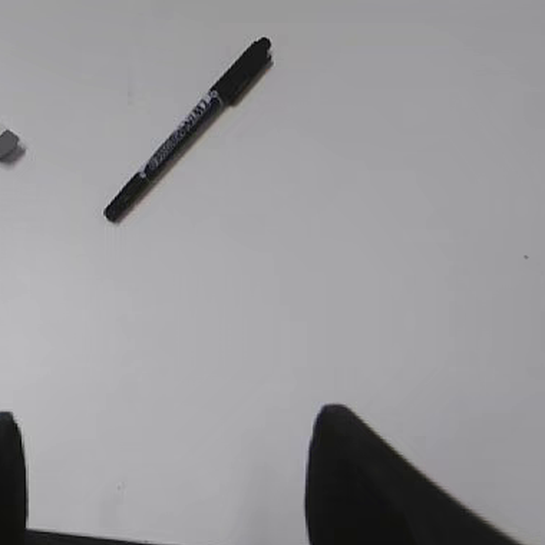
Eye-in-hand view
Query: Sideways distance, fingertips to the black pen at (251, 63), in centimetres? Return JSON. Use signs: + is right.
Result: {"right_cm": 5.0}
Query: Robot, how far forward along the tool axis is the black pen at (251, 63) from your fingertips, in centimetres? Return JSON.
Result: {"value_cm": 30.3}
